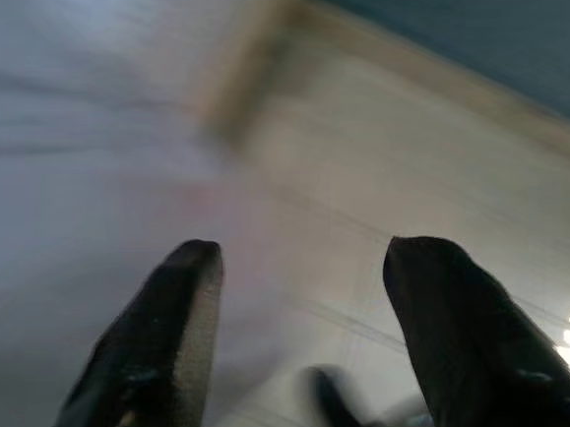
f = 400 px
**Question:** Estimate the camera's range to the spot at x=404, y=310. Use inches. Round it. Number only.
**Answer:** 4

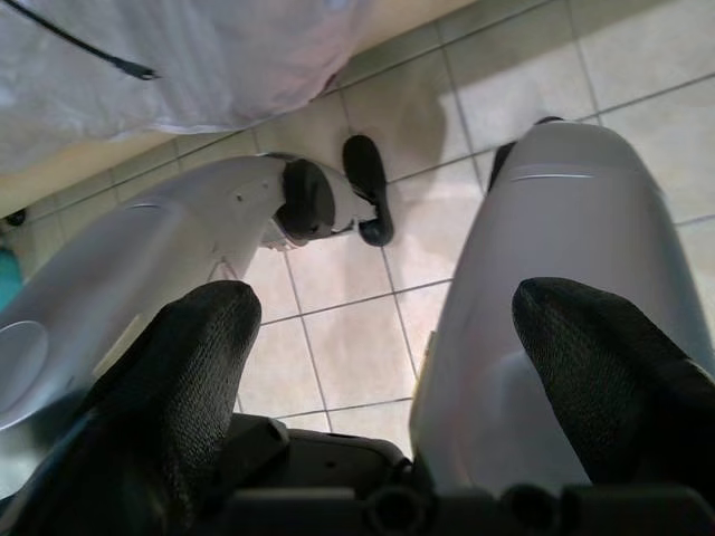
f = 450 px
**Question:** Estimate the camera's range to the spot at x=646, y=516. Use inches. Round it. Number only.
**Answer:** 2

